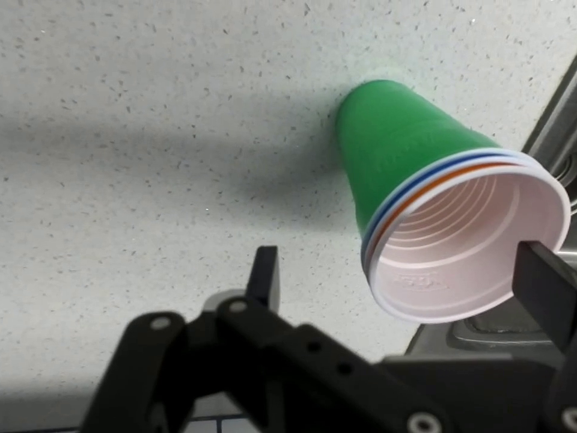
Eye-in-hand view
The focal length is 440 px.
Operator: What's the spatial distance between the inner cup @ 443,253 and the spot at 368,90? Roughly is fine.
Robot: ~0.11 meters
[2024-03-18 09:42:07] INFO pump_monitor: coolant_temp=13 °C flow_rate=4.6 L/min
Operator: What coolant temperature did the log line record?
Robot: The log line recorded a coolant temperature of 13 °C.
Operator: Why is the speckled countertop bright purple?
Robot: It's not purple; it's off-white.
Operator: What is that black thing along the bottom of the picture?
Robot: A robotic gripper
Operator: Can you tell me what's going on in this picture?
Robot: A black robotic gripper is positioned near a stack of nested plastic cups lying on a speckled countertop, with a metal sink area at the right edge.
